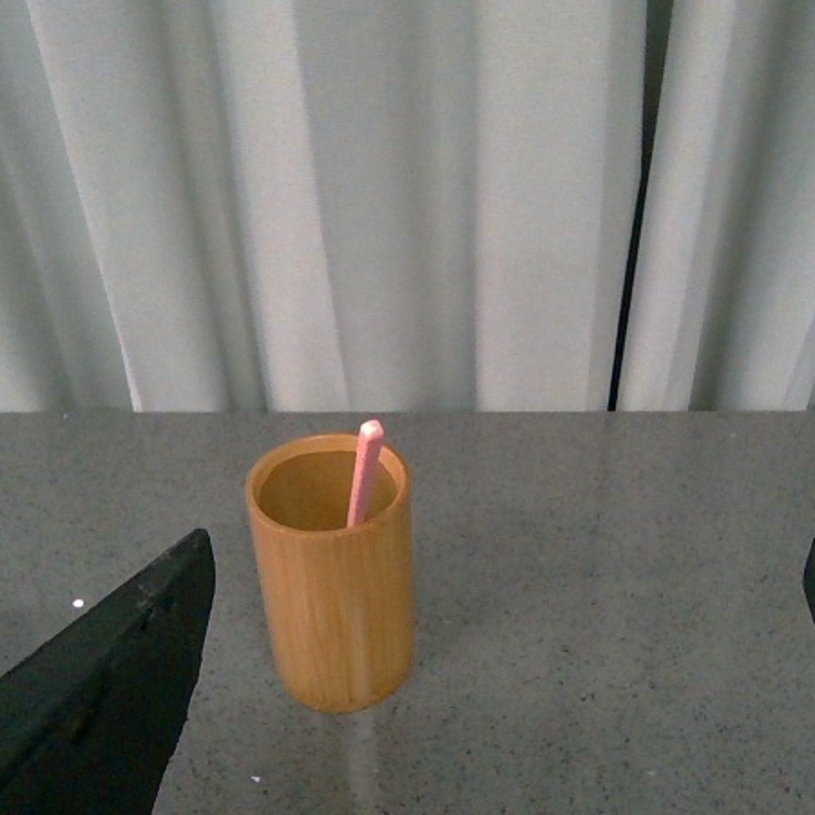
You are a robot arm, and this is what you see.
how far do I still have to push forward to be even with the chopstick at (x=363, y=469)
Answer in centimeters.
15.8
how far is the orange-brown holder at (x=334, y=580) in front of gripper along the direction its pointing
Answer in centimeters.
17.4
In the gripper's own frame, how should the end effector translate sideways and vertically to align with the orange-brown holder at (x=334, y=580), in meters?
left 0.058, down 0.180
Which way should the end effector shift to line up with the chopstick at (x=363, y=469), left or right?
left
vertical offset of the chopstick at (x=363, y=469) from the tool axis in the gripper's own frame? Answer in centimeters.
down 10.2
